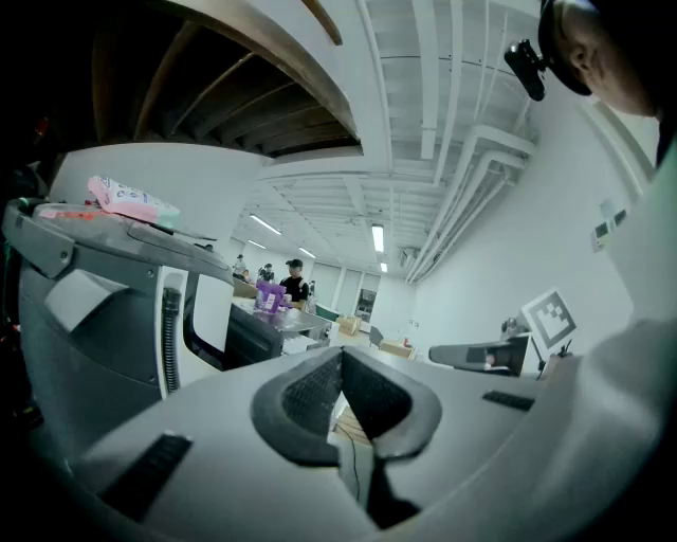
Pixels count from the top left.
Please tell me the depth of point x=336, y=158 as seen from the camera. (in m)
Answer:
Around 1.45m
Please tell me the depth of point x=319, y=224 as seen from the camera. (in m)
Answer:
Around 3.87m
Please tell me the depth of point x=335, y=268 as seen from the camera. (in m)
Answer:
Around 5.71m
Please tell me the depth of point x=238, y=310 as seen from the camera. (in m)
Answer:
Around 0.71m
